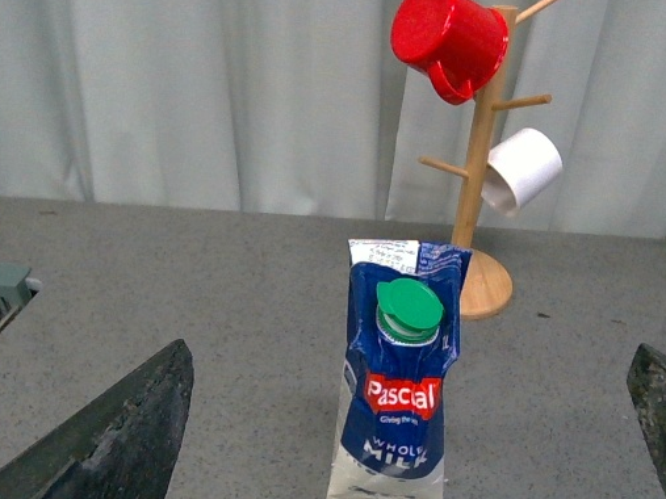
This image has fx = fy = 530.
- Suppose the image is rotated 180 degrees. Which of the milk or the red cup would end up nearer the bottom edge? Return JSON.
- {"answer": "the red cup"}
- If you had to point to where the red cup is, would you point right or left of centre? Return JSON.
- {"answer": "right"}
